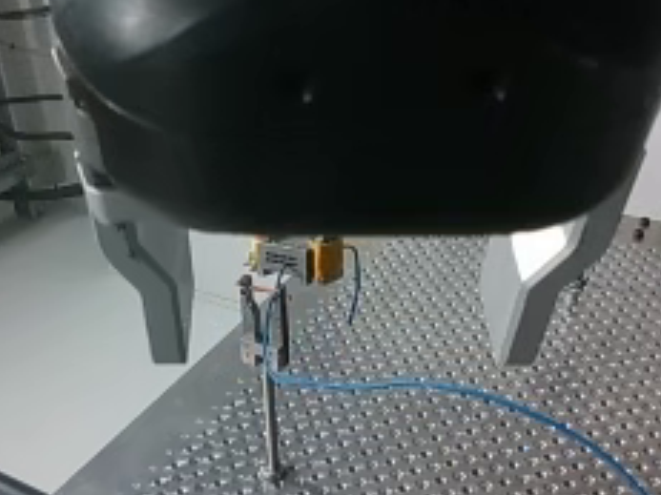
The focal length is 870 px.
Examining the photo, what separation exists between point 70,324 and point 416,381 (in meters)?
1.466

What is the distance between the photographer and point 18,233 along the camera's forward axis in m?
2.385

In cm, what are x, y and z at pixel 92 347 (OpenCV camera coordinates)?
(-53.6, 22.5, 192.4)

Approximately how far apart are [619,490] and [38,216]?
2.140 m

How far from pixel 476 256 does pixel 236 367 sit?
0.295 m

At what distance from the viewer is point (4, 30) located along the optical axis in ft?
7.180

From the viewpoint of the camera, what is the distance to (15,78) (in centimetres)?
225.6

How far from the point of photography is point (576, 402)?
2.308 ft

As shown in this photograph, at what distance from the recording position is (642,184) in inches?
55.97

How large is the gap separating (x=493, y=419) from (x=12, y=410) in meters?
1.329

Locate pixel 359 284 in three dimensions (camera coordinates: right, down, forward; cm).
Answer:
(2.7, 3.5, 82.5)

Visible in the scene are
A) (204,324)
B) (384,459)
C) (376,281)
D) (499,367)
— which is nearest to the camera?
(384,459)

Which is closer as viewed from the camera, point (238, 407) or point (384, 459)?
point (384, 459)

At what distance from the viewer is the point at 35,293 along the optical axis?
212.3 centimetres

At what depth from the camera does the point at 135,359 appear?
1886mm

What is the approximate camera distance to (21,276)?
2196 mm

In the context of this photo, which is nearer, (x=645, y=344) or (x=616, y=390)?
(x=616, y=390)

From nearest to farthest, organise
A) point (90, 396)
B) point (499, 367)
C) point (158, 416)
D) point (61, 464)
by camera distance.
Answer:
point (158, 416)
point (499, 367)
point (61, 464)
point (90, 396)

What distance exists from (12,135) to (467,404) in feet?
6.276

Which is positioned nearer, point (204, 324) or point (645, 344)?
point (645, 344)

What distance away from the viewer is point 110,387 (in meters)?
1.803

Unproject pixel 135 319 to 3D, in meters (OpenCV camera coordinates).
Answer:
(-0.458, 0.168, 2.016)

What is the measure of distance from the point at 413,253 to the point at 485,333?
0.154m
